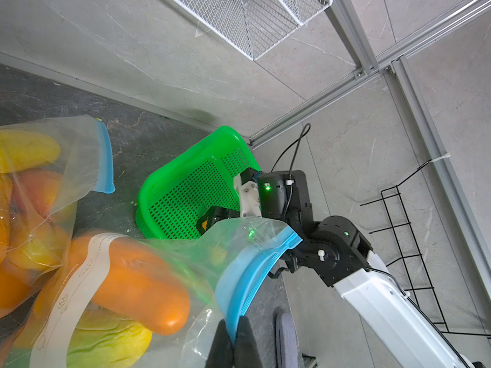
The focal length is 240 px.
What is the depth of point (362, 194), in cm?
68.5
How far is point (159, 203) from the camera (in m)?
0.497
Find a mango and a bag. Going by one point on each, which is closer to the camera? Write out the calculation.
Mango: pixel (4, 151), depth ≈ 24.6 cm
Bag: pixel (142, 337), depth ≈ 21.8 cm
Depths: 21.8 < 24.6
Closer to the camera: bag
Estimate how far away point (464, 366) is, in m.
0.260
